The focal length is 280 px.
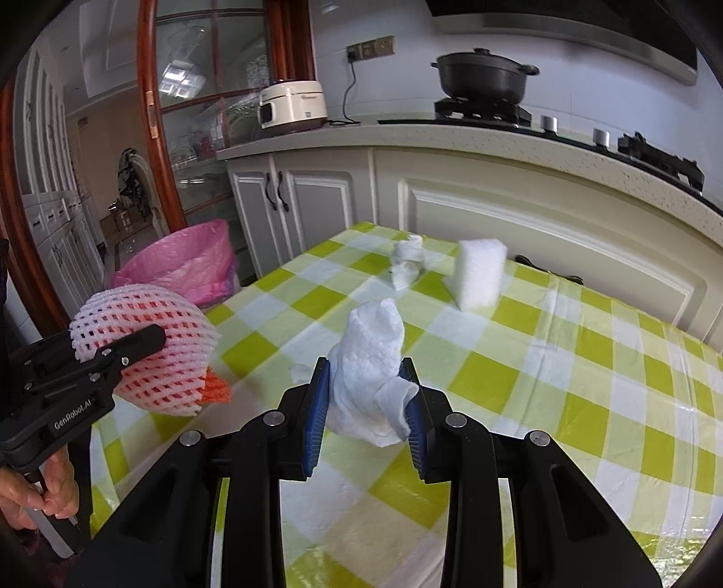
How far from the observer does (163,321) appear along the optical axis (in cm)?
15.6

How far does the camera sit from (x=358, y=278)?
15.61 inches

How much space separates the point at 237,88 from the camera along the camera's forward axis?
36.94 inches

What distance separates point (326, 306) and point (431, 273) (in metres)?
0.156

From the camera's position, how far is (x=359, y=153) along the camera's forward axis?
1.721 feet

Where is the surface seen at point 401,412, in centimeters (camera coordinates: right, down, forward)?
(1.3, 3.8, 8.9)

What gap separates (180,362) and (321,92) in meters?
1.176

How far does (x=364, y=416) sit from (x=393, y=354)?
0.027 m

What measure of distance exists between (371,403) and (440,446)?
1.36 inches

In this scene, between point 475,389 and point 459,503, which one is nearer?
point 459,503

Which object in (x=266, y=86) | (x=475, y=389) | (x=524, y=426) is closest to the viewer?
(x=524, y=426)

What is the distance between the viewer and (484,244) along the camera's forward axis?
0.279 meters

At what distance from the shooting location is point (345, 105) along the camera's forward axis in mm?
1084

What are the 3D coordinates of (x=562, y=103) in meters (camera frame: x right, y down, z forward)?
(0.627, -0.614, 0.544)

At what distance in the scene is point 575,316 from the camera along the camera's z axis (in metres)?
0.287

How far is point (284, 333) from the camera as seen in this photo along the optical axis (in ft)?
1.048

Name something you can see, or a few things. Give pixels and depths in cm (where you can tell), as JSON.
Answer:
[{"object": "black cable", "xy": [547, 269]}, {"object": "crumpled white tissue", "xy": [371, 362], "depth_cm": 10.0}]

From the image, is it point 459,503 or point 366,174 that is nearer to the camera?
point 459,503
